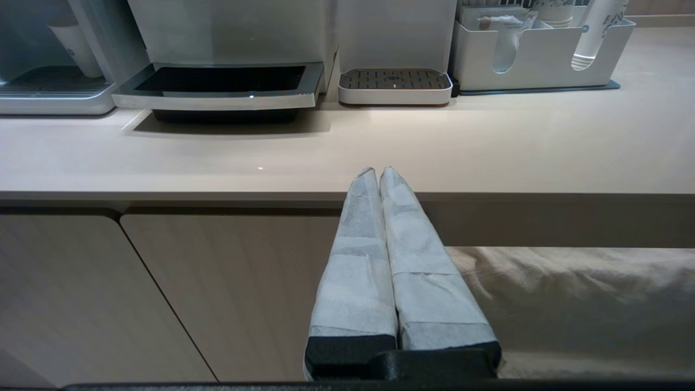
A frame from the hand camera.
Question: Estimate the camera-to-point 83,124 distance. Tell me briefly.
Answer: The depth of point 83,124 is 57.1 centimeters.

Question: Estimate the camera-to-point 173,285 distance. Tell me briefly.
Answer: The depth of point 173,285 is 55.7 centimeters.

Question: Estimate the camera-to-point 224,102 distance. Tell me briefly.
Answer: The depth of point 224,102 is 49.7 centimeters.

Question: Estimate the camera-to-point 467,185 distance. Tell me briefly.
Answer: The depth of point 467,185 is 43.0 centimeters.

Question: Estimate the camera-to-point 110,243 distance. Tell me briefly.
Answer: The depth of point 110,243 is 49.9 centimeters.

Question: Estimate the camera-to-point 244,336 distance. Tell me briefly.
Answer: The depth of point 244,336 is 65.7 centimeters.

